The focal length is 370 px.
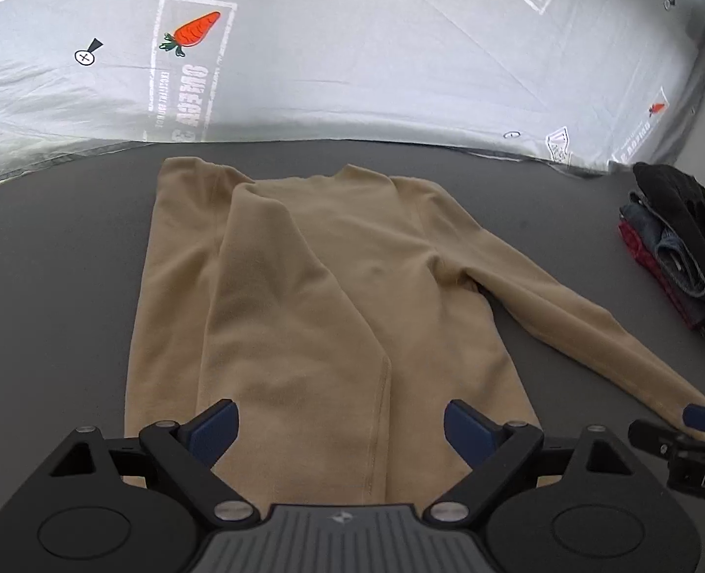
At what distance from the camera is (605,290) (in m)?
0.36

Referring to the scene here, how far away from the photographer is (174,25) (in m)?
0.29

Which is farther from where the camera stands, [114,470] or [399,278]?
[399,278]

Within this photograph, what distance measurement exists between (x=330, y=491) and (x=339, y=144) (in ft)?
1.40

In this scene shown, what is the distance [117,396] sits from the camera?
0.19 metres

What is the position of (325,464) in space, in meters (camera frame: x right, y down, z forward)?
(-0.015, 0.098, 0.186)

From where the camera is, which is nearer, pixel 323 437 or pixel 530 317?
pixel 323 437

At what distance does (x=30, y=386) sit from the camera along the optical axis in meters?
0.18

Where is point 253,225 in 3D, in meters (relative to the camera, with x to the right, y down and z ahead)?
(-0.071, -0.045, 0.259)

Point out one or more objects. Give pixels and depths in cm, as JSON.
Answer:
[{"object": "tan shirt", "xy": [322, 280], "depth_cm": 27.3}]

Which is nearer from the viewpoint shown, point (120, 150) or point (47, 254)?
point (47, 254)

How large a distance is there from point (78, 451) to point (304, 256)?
21.7cm

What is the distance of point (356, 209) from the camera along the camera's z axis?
363 mm

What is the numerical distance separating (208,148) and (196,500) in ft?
1.47

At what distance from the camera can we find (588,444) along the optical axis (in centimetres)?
7.7

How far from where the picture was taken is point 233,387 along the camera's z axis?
202 mm

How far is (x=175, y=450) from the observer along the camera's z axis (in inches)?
3.11

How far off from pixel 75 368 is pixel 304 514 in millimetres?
229
